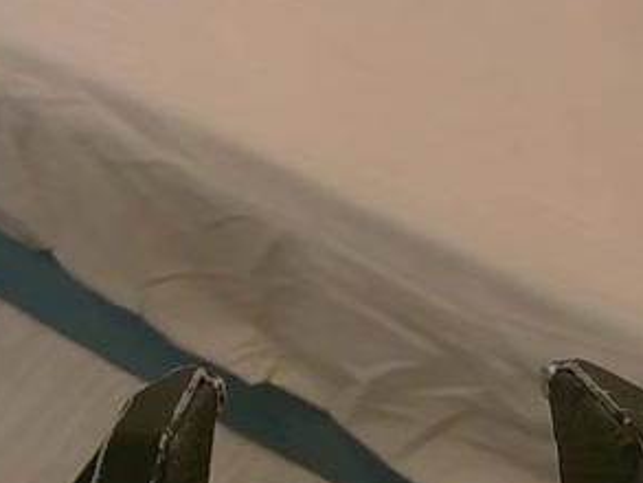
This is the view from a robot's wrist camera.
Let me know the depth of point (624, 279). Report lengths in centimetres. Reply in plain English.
The distance from the camera to point (624, 279) is 47.7 centimetres.
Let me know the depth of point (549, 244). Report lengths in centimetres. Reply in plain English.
The distance from the camera to point (549, 244) is 49.9 centimetres.
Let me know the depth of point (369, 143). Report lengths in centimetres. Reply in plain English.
The distance from the camera to point (369, 143) is 56.7 centimetres.
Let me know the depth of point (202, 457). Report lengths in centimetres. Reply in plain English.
The distance from the camera to point (202, 457) is 9.9 centimetres.
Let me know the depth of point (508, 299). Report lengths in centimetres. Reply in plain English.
The distance from the camera to point (508, 299) is 50.5 centimetres.
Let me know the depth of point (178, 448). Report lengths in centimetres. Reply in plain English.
The distance from the camera to point (178, 448) is 8.7 centimetres.
